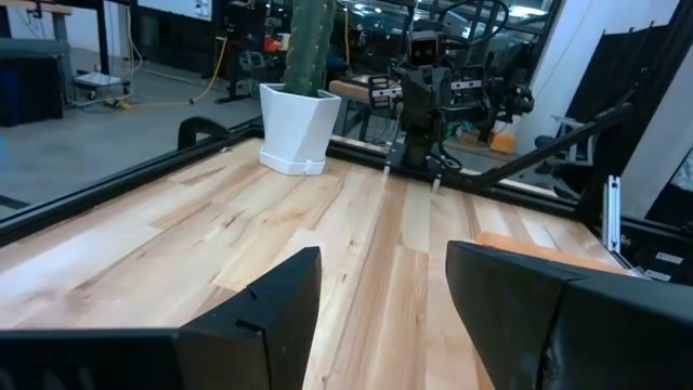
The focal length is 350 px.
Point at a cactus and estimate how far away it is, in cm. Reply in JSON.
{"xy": [314, 22], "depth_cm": 55.3}
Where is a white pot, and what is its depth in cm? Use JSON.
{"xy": [299, 117], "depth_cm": 60.6}
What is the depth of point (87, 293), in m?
0.31
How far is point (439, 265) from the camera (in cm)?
46.8
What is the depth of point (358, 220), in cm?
54.1
